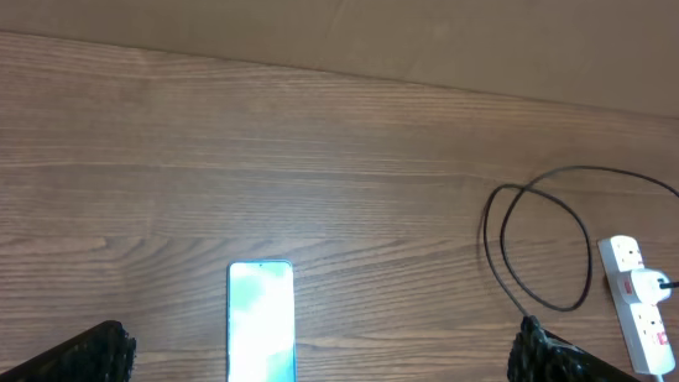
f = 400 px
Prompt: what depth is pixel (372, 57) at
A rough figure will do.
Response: approx. 588 millimetres

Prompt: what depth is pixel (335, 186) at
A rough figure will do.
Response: approx. 550 millimetres

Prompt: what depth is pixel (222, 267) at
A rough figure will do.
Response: approx. 467 millimetres

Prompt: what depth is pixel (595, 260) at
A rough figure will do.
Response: approx. 658 millimetres

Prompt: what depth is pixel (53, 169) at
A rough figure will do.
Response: approx. 442 millimetres

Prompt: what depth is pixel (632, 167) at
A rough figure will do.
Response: approx. 762 millimetres

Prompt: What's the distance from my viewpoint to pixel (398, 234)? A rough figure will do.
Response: approx. 557 millimetres

